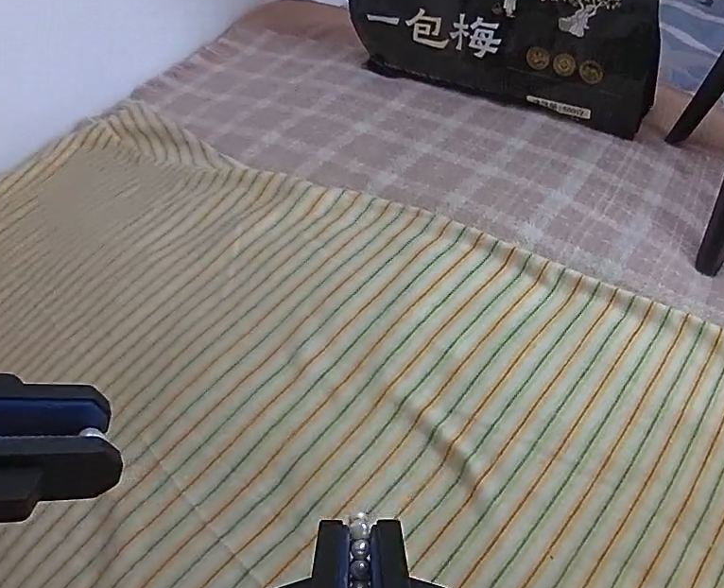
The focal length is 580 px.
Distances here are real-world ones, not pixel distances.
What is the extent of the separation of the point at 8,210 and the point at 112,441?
25.2 cm

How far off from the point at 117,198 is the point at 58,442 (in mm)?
290

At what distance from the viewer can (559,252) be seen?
0.970 ft

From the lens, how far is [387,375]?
25.0 centimetres

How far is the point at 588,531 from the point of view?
7.52 inches

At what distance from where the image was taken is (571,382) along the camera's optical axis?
23.7 cm

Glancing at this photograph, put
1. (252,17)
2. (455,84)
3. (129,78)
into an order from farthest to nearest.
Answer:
(252,17) > (129,78) > (455,84)

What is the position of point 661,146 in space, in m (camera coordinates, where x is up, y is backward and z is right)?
(0.112, -0.366, 0.210)

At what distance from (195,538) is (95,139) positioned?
34.2 centimetres

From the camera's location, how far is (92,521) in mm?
214

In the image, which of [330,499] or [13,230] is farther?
[13,230]

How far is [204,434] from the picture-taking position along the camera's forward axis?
23.8 centimetres

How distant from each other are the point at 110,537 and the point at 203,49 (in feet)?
1.567

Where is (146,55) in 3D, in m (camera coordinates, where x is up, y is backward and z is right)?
(0.234, -0.497, -0.202)

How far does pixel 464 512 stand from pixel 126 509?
0.455 ft

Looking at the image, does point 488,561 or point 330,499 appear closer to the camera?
point 488,561

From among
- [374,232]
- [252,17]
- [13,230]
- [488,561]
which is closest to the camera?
[488,561]

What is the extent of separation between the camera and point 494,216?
0.316 meters

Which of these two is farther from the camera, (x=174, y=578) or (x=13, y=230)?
(x=13, y=230)

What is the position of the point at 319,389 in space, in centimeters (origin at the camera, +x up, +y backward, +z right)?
(-4.1, -24.9, -1.8)

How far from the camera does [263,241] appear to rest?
12.62 inches

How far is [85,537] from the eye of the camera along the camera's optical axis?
0.687ft

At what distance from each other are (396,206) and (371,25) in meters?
0.197
